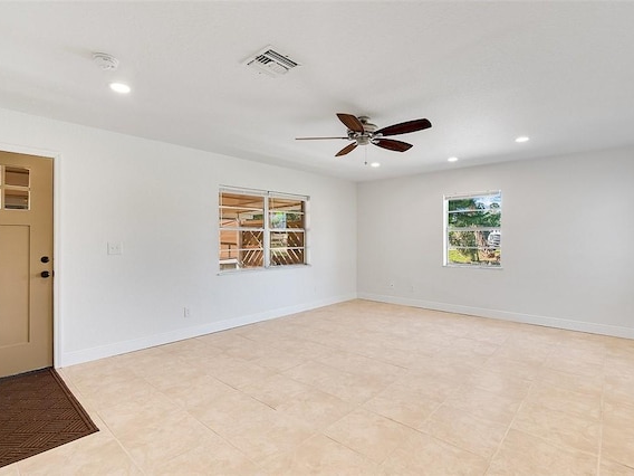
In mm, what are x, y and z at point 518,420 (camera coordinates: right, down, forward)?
(1425, 1290, 2387)

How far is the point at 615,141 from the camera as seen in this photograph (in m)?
4.17

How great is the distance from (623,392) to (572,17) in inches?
115

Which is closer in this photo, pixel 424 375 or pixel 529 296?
pixel 424 375

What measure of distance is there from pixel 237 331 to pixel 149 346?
3.72 feet

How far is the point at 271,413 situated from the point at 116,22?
2.70 m

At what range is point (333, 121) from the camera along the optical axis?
3.42m

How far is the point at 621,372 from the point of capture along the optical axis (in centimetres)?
324

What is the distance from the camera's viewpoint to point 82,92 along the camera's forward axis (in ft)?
9.00

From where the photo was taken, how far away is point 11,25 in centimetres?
188

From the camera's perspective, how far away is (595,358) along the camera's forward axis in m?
3.63

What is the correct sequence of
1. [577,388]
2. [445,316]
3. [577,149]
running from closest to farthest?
[577,388], [577,149], [445,316]

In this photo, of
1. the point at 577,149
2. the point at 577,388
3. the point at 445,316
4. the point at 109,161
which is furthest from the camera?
the point at 445,316

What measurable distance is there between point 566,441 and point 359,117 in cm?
294

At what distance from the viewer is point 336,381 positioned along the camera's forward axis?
3.04 meters

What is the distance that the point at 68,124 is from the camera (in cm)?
348

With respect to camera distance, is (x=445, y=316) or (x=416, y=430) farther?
(x=445, y=316)

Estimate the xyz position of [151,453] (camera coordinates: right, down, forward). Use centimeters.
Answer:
(-101, 130, 202)

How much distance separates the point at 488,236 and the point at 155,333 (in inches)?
206

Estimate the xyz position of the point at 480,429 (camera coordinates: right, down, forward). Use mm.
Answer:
(1104, 1292, 2276)

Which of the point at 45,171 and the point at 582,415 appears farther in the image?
the point at 45,171

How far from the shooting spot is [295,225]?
6.14 meters

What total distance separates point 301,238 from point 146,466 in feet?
15.0
